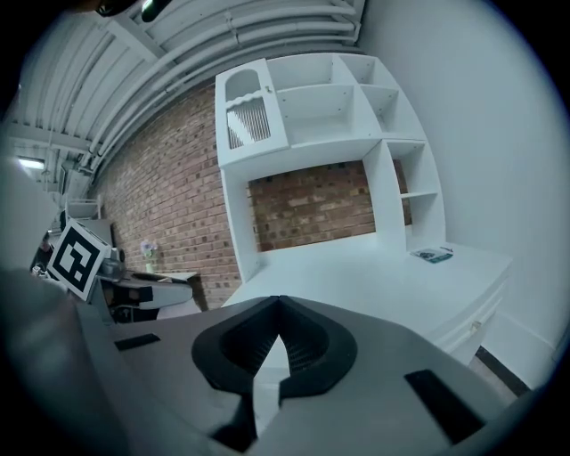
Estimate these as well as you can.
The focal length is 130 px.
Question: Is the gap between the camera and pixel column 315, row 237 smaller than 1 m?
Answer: yes

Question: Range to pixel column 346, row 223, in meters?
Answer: 0.762 m from the camera.

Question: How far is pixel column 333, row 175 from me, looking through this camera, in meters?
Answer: Close to 0.750 m.

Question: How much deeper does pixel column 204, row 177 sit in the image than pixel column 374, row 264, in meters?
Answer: Looks like 0.374 m.

